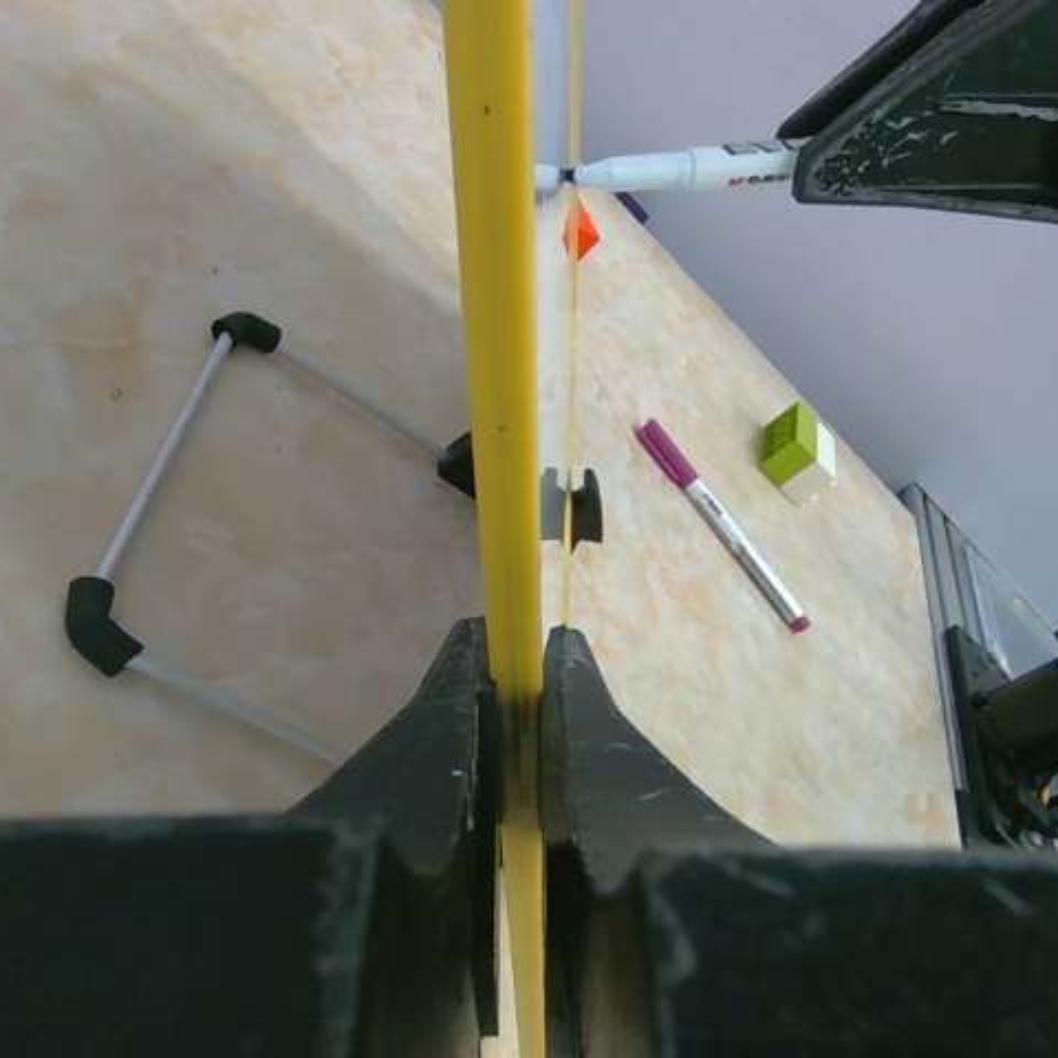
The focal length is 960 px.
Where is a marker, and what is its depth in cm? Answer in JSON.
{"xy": [655, 439], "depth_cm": 52.7}
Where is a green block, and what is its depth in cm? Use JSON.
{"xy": [792, 450], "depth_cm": 62.1}
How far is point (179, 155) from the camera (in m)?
0.378
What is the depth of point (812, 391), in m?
0.856
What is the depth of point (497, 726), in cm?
11.5
